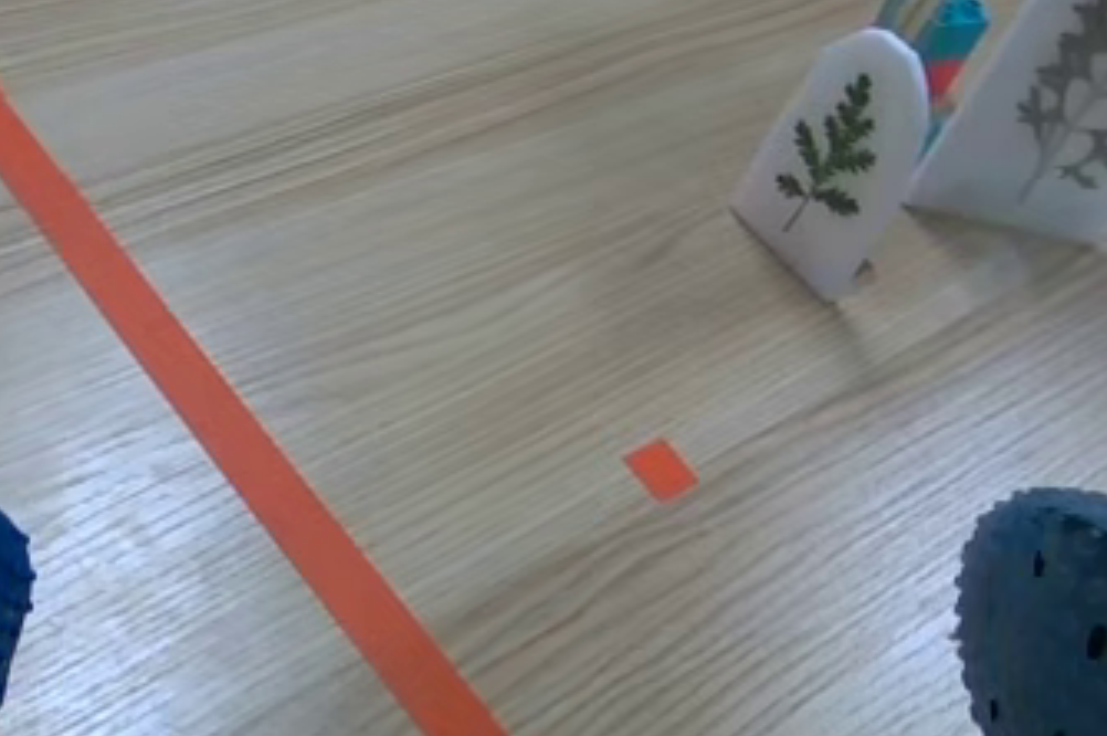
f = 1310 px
Want the white card at (820, 197) farther from the image centre? Push it from which side, left or right?
left
Someone directly in front of the camera, looking back at it, wants to face the white stand at (1092, 91). Should they turn right or left?
left
